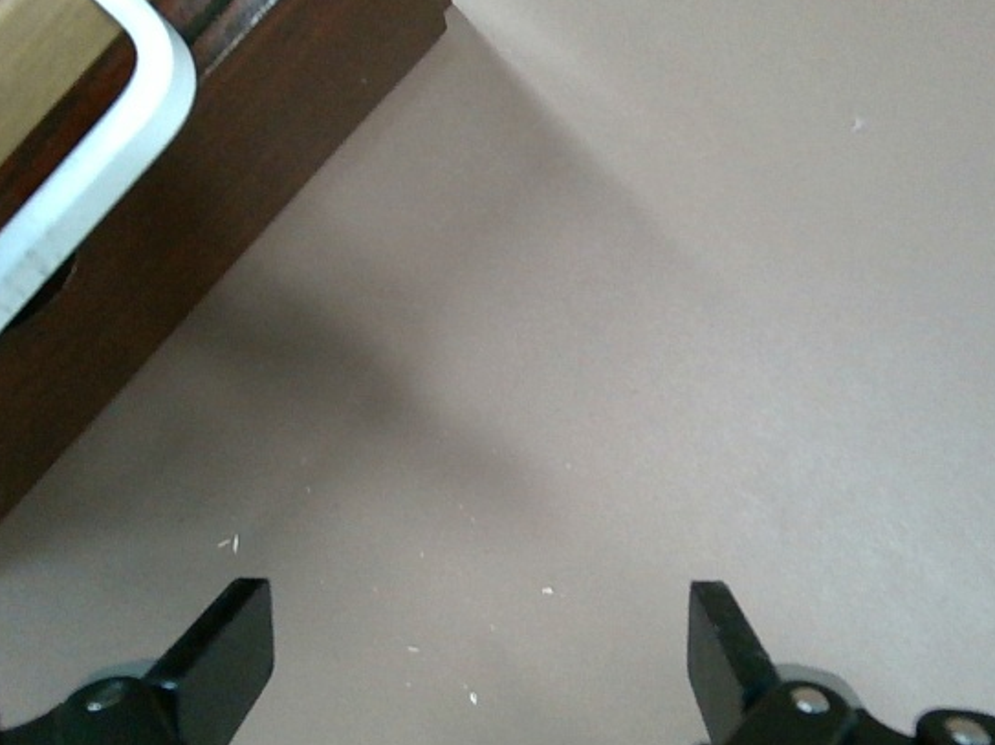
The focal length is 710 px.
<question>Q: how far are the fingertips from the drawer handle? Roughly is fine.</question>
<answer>13 cm</answer>
